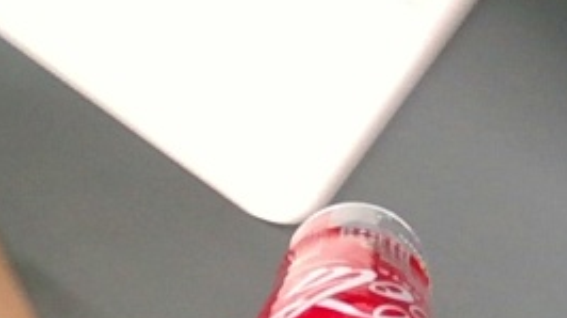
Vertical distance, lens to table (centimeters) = 59.4
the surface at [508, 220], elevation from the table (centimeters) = 0.0
